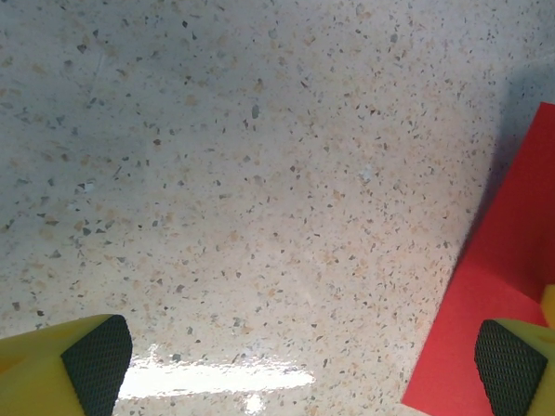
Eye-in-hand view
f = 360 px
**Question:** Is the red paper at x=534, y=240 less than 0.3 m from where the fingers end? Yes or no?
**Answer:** yes

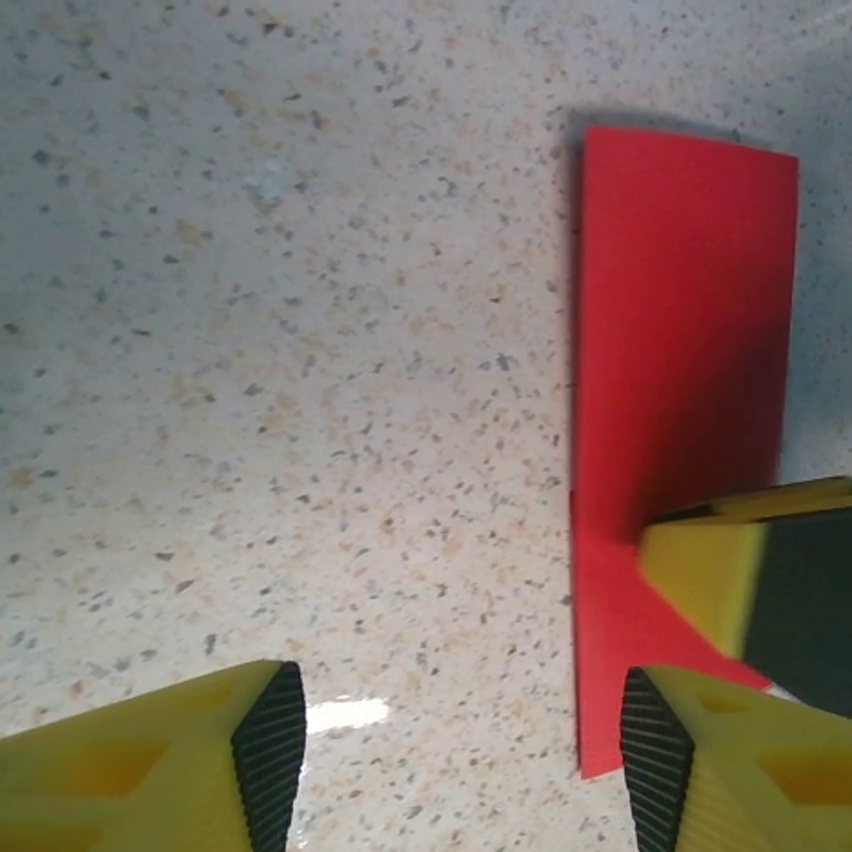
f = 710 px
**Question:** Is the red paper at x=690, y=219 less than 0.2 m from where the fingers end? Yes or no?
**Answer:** yes

